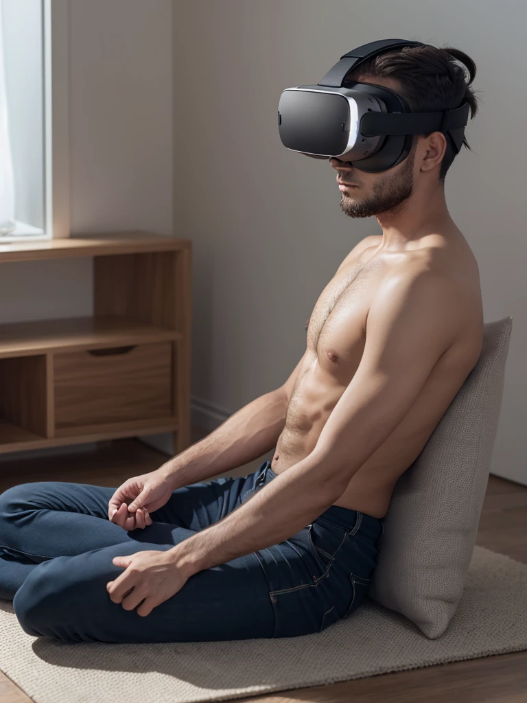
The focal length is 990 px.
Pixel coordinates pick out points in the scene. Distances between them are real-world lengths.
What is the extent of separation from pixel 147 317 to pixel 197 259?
42 cm

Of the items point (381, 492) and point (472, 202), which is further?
point (472, 202)

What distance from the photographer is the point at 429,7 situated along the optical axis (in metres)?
2.83

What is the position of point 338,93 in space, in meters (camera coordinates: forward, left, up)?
(1.68, -0.13, 0.44)

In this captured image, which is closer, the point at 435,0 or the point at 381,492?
the point at 381,492

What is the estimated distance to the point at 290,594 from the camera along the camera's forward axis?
5.85 ft

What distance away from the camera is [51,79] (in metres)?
3.21

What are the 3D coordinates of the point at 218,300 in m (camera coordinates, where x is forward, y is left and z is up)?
(3.64, 0.17, 0.19)

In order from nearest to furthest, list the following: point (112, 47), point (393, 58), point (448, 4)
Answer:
point (393, 58), point (448, 4), point (112, 47)

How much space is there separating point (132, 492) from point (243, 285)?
1588 mm

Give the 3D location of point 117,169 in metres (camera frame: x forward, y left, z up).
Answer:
(3.46, 0.51, 0.64)

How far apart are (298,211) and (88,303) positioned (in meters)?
0.81

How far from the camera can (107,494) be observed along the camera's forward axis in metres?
2.08

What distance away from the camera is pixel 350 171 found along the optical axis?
180 cm

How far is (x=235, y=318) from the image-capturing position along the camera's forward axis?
357 cm

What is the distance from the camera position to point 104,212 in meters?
3.45

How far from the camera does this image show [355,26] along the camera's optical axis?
302 cm

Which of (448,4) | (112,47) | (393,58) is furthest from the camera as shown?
(112,47)

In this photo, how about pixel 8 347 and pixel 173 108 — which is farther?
pixel 173 108

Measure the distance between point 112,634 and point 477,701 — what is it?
2.12ft

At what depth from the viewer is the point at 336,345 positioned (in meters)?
1.84

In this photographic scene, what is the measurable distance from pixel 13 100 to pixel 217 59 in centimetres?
75

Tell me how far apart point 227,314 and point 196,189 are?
0.48 meters
